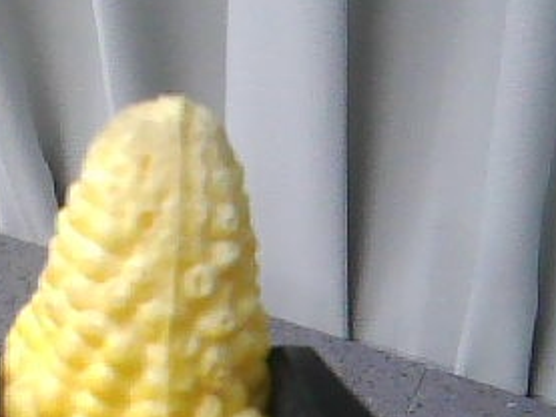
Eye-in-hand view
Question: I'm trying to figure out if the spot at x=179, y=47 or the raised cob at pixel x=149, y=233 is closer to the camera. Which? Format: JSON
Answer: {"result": "raised cob at pixel x=149, y=233"}

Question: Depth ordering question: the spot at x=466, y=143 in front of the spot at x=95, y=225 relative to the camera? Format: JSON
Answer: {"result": false}

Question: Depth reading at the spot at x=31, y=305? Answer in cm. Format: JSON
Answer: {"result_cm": 11.9}

